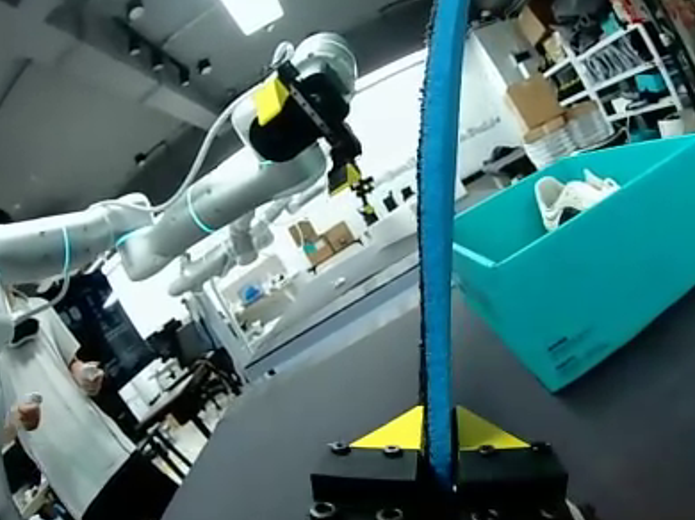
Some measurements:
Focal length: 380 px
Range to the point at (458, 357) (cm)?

47.1 centimeters.

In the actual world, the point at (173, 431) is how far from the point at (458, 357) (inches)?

209.8 inches.

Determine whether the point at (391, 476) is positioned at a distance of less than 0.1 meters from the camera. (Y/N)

Y.

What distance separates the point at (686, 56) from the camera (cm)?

159.4 centimeters.

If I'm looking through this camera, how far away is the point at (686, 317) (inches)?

9.3 inches.

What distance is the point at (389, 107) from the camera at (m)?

4.418 meters.

